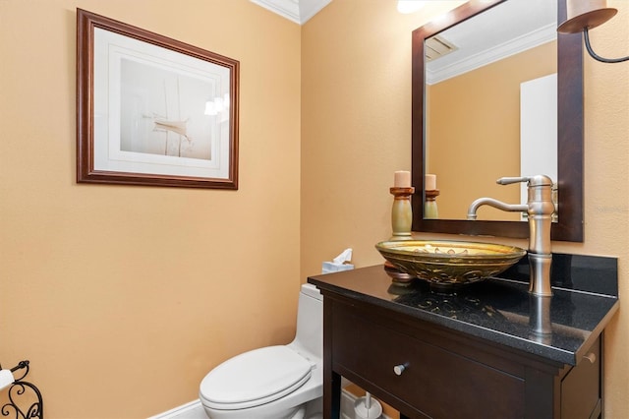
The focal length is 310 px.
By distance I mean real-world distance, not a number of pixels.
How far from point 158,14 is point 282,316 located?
6.00ft

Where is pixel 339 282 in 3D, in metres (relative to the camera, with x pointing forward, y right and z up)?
(0.99, 0.08, -0.24)

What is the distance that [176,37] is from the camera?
5.22 ft

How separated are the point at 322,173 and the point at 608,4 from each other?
4.34 feet

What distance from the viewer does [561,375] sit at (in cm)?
58

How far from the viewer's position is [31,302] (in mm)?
1268

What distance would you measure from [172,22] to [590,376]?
2.14m

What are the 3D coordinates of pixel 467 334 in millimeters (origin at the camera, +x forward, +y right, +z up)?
(645, 321, -263)

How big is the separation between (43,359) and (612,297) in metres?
2.04

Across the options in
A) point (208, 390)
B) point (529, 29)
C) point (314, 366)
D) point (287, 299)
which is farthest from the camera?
point (287, 299)

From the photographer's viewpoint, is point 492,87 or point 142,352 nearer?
point 492,87

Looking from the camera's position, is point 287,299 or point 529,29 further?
point 287,299

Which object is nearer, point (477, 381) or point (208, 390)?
point (477, 381)

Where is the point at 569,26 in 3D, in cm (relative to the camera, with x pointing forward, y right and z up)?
(75, 63, 45)

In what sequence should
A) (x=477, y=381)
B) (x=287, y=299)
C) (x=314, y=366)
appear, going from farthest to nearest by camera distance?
(x=287, y=299)
(x=314, y=366)
(x=477, y=381)

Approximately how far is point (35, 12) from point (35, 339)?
4.43ft

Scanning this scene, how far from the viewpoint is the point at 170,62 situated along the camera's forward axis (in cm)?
157

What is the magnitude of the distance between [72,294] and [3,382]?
35 centimetres

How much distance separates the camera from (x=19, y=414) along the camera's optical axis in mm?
1239

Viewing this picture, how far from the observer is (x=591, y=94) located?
0.90 m

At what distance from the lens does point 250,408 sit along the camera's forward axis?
1154 millimetres

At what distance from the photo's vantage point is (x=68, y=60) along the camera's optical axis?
1.33 meters

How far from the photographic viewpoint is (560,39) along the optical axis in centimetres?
93
